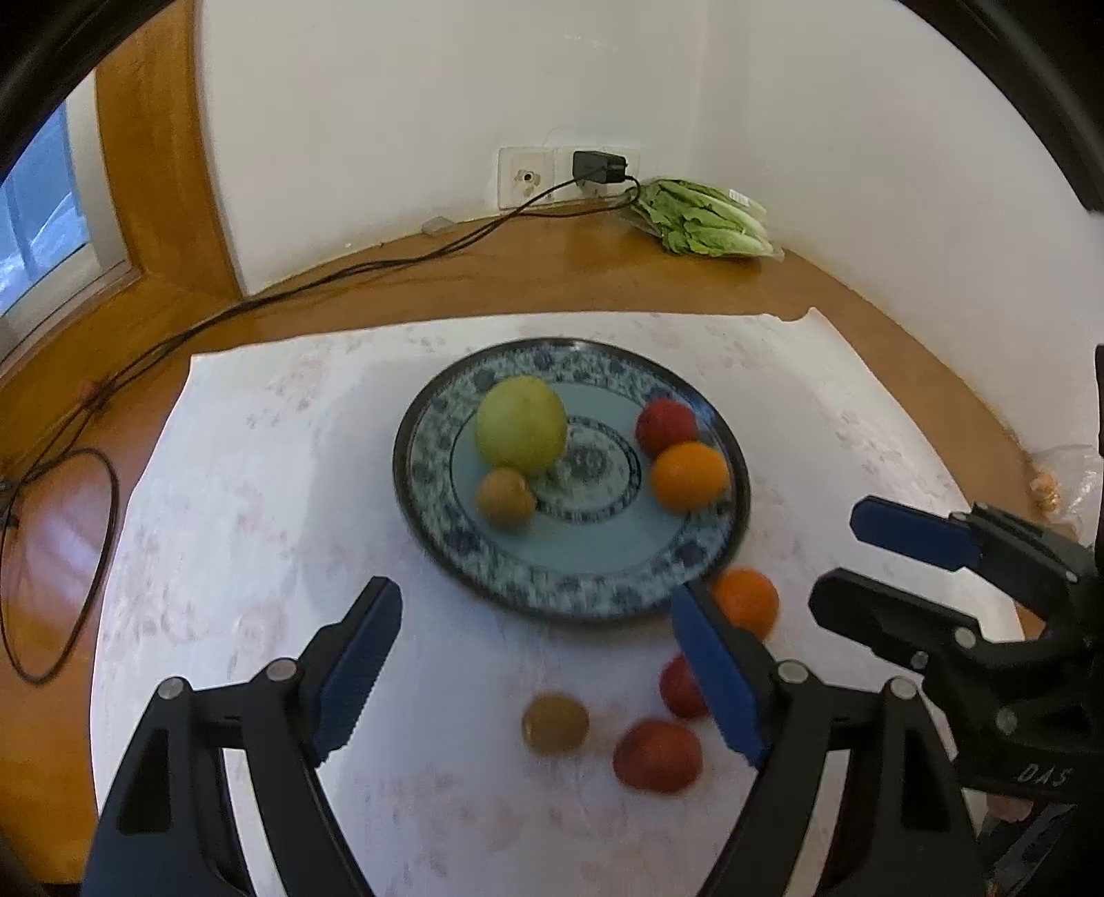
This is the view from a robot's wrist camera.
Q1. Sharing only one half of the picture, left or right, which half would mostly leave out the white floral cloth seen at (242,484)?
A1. Right

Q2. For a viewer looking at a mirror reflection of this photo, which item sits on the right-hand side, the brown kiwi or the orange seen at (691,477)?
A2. The brown kiwi

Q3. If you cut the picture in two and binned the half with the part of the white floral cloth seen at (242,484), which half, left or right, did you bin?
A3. Left

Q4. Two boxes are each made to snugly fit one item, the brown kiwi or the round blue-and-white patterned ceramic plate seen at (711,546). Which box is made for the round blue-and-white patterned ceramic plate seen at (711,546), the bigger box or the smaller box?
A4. The bigger box

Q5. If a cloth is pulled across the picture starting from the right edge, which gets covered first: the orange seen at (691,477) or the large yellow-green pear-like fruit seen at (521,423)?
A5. The orange

